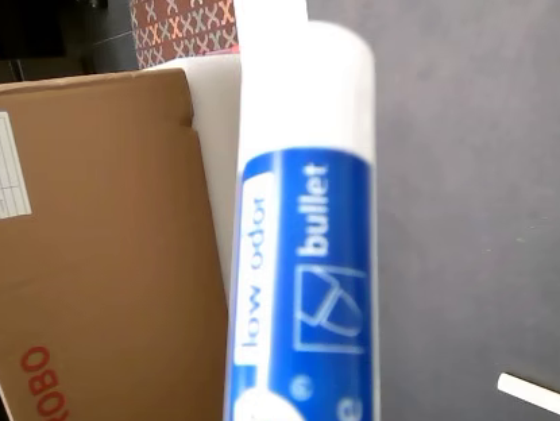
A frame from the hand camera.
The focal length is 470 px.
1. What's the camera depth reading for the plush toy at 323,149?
I can't answer that: there isn't a plush toy in the photo.
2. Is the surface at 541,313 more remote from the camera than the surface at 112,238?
nope
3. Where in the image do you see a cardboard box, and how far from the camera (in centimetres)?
73,302, 40.9cm
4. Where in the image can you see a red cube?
I don't see any red cube in this image.
